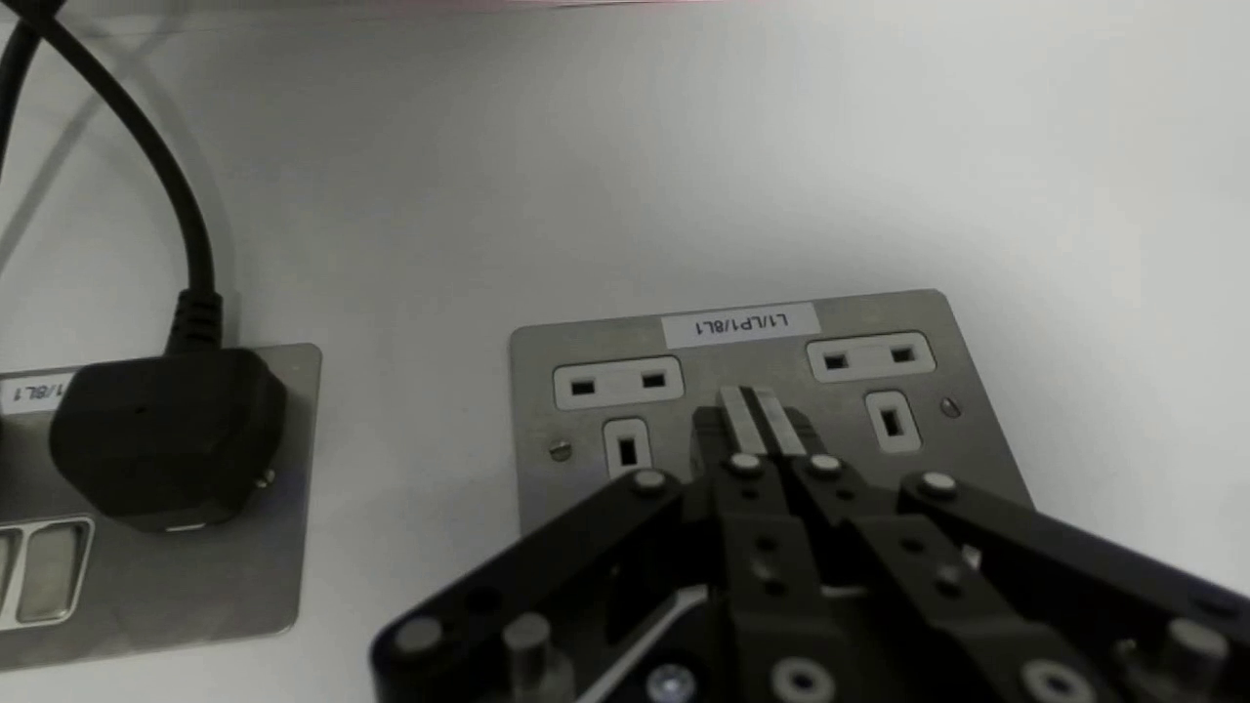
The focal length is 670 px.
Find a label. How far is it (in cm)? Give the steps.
Position in the image: (774, 320)
Edges: (664, 332), (817, 317)
Size in pixels = sqrt((817 - 664)^2 + (332 - 317)^2) = 154 px
Real size ≈ 5.1 cm
Distance = focal length * real size / size in pixels = 670 * 5.1 / 154 = 22.2 cm
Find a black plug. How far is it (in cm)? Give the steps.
Position in the image: (167, 421)
Edges: (122, 361), (236, 514)
Size in pixels = sqrt((236 - 122)^2 + (514 - 361)^2) = 191 px
Real size ≈ 5.2 cm
Distance = focal length * real size / size in pixels = 670 * 5.2 / 191 = 18.2 cm
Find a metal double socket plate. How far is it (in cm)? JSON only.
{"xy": [739, 348], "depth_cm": 21.6}
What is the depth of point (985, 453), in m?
0.200
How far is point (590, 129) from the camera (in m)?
0.259
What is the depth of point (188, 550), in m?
0.183
